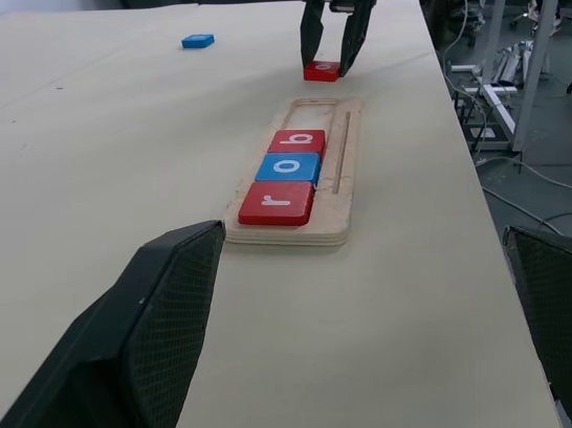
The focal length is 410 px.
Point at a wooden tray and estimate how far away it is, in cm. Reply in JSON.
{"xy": [333, 115], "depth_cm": 27.8}
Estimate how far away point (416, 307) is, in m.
0.15
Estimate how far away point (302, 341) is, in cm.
13.7
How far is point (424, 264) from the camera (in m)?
0.17
